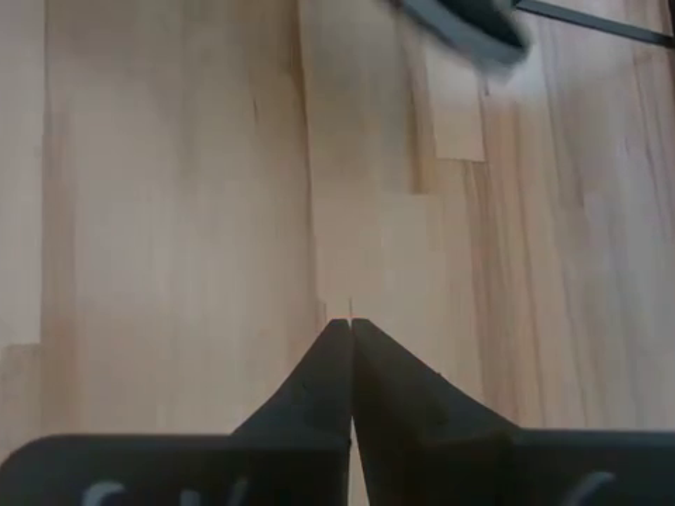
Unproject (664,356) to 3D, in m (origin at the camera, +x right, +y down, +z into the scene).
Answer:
(0.263, 0.083, 0.382)

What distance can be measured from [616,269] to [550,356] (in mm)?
101

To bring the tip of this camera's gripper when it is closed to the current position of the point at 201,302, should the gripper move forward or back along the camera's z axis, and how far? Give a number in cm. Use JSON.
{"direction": "forward", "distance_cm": 12.4}

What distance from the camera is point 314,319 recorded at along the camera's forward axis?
0.26 meters

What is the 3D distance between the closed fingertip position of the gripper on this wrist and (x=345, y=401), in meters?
0.04

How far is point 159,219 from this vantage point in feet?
0.75

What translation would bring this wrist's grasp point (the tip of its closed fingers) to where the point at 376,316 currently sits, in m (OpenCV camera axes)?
(0.019, 0.019, 0.166)

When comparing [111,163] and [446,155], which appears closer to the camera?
[111,163]

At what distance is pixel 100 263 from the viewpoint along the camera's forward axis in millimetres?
215

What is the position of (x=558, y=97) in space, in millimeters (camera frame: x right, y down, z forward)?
(175, -123, 372)

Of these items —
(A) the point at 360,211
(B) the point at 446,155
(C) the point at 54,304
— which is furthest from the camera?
(B) the point at 446,155

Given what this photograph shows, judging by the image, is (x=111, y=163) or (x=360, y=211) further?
(x=360, y=211)

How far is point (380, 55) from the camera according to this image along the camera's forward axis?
30.4 cm

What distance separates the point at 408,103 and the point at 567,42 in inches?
6.98

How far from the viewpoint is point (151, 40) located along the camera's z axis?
0.789 feet

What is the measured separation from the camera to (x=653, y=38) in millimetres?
437

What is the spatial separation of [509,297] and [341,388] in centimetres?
27.8

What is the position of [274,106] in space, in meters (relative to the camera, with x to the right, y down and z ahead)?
(-0.037, -0.086, 0.266)

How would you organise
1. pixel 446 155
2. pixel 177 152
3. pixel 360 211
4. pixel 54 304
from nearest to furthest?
pixel 54 304 → pixel 177 152 → pixel 360 211 → pixel 446 155

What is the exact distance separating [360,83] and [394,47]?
0.04 m

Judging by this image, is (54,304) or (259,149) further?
(259,149)

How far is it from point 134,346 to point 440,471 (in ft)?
0.65

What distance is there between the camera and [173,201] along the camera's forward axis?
9.21 inches

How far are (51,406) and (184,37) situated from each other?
20.2cm

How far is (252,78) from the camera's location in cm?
26.3

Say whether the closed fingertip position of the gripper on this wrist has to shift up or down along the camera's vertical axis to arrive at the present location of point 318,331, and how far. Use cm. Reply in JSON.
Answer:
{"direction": "down", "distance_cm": 2.5}

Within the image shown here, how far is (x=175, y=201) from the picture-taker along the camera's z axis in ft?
0.77
